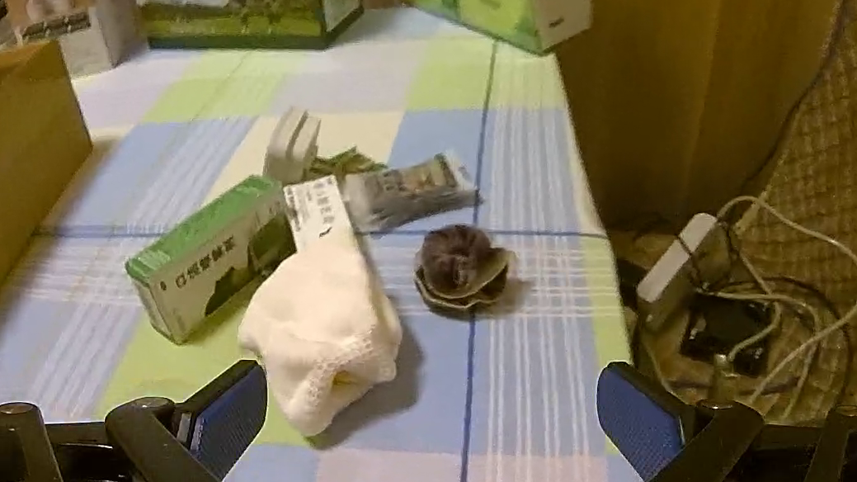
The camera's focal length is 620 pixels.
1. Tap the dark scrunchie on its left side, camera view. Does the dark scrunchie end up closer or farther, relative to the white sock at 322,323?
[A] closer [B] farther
B
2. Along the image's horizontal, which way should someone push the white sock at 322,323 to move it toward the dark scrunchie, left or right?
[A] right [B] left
A
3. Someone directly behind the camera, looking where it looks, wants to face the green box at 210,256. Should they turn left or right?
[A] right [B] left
B
